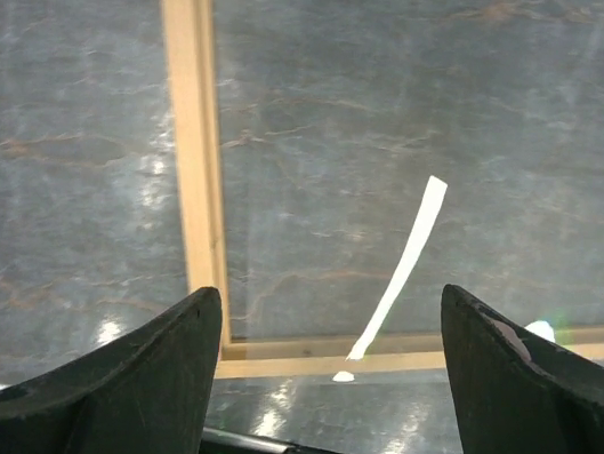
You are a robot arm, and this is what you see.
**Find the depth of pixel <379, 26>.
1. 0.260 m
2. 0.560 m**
1

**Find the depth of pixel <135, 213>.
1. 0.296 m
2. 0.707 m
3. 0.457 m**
1

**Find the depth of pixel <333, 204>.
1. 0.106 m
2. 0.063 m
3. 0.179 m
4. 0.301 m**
4

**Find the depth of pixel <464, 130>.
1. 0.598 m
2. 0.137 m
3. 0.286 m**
3

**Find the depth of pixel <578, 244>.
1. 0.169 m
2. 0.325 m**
2

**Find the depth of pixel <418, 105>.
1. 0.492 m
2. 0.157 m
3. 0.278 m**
3

